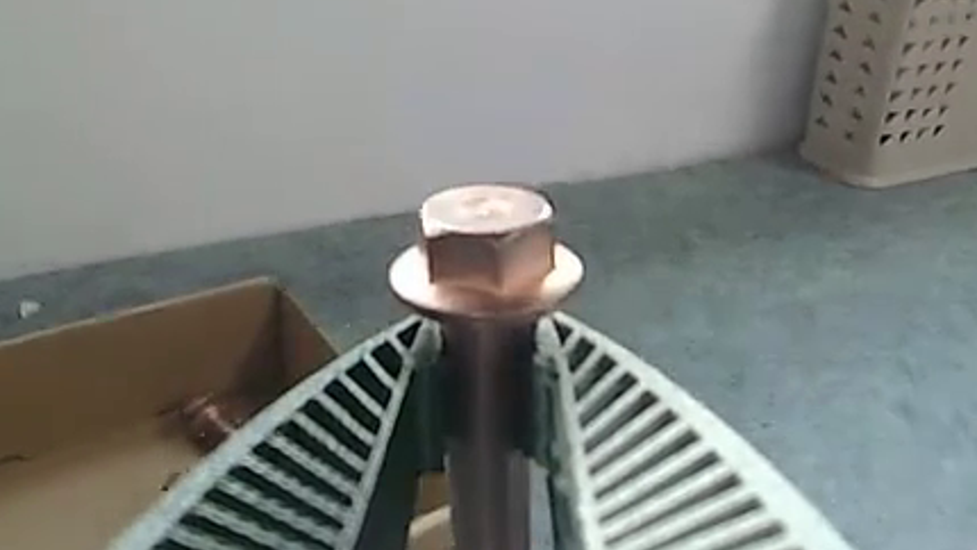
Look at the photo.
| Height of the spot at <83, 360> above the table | 3.8 cm |
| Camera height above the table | 26.9 cm |
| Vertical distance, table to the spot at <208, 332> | 3.6 cm |
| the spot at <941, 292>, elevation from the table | 0.0 cm |
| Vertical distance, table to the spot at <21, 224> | 2.7 cm |
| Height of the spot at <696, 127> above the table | 2.6 cm |
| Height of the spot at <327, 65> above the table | 9.2 cm |
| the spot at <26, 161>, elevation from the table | 5.8 cm |
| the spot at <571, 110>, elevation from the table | 5.0 cm |
